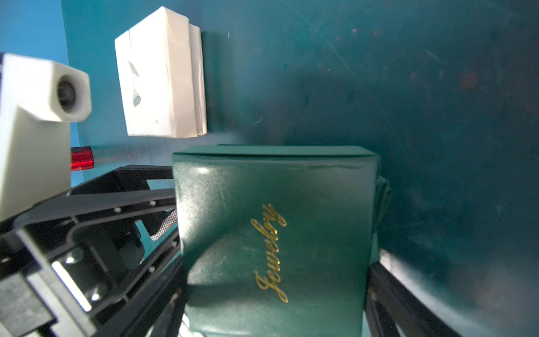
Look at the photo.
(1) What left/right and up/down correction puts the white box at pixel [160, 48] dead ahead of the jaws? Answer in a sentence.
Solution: The end effector points straight at the white box at pixel [160, 48] after shifting 8.7 cm left and 9.6 cm up.
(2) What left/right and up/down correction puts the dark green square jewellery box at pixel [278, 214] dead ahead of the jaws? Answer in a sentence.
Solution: The end effector points straight at the dark green square jewellery box at pixel [278, 214] after shifting 0.1 cm left and 3.7 cm up.
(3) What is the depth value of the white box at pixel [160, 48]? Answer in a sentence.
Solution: Seen from the camera, the white box at pixel [160, 48] lies at a depth of 14.1 cm.
